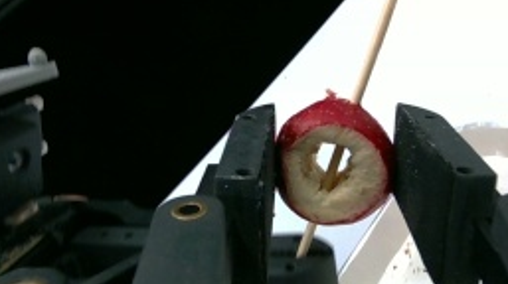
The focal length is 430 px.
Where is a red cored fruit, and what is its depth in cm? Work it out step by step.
Pixel: (333, 121)
Opposite edges: (335, 95), (335, 223)
Span in pixels = 223 - 95 = 128 px
True span ≈ 2.6 cm
Depth = focal length · true span / span in pixels = 430 · 2.6 / 128 = 8.7 cm
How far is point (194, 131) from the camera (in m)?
1.45
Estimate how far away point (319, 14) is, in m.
1.68
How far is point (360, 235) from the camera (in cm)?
24.4
